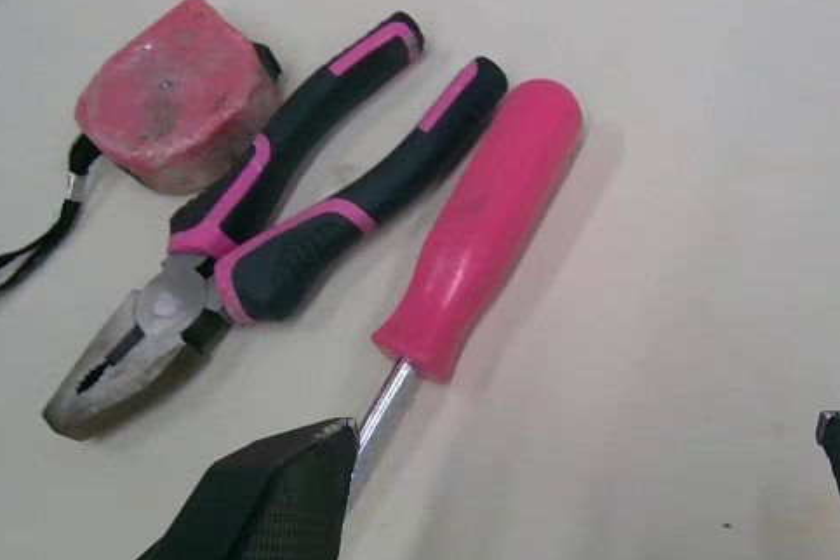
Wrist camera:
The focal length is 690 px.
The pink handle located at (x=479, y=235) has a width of 0.8 in.
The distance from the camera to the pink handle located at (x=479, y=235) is 6.4 in.
